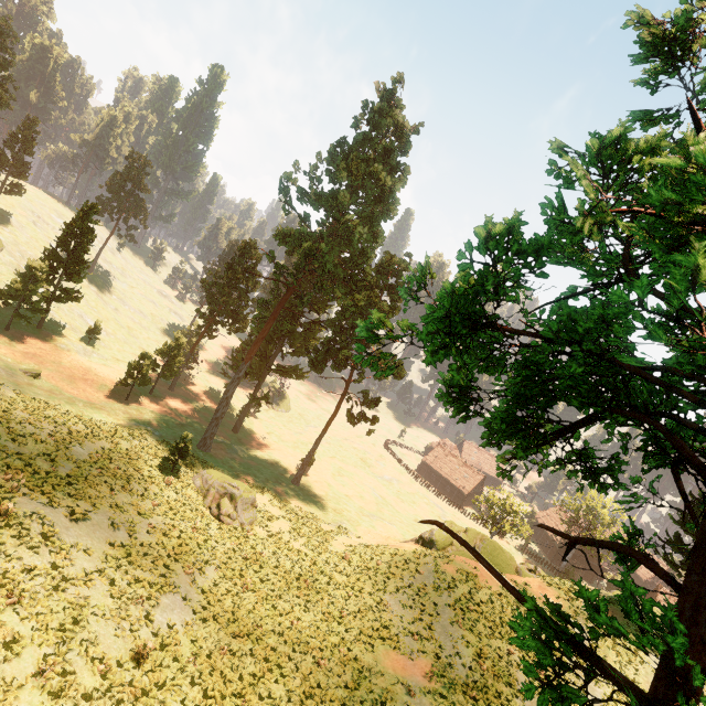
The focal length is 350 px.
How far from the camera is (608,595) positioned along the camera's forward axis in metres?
28.8

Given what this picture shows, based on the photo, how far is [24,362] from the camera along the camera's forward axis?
3591 cm

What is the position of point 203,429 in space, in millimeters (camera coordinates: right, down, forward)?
(-19081, 9787, 45062)

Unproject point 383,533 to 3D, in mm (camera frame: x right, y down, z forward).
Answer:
(3502, 20821, 40750)

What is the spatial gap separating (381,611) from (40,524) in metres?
18.6

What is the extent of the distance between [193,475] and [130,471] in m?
5.95

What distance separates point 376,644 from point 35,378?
3792 centimetres

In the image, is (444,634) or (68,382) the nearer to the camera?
(444,634)

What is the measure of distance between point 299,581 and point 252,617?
4.86 meters

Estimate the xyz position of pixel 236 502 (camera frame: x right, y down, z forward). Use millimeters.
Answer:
(-9113, 11704, 27641)

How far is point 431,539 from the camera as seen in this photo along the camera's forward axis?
29359 millimetres

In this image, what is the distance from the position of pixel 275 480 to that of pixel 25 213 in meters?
68.7

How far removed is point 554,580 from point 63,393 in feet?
157

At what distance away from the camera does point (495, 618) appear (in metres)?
22.8

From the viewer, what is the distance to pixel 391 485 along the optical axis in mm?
63312

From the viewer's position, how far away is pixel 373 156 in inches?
1347

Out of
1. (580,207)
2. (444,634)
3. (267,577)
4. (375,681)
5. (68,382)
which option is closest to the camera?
(580,207)

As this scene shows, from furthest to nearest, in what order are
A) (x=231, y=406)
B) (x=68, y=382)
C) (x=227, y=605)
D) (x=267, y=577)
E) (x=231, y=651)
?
1. (x=231, y=406)
2. (x=68, y=382)
3. (x=267, y=577)
4. (x=227, y=605)
5. (x=231, y=651)

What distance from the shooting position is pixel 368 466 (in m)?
66.2

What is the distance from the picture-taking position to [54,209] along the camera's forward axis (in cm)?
7450

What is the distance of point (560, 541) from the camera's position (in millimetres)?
67938

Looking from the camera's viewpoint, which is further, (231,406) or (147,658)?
(231,406)

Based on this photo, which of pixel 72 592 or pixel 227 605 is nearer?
pixel 72 592
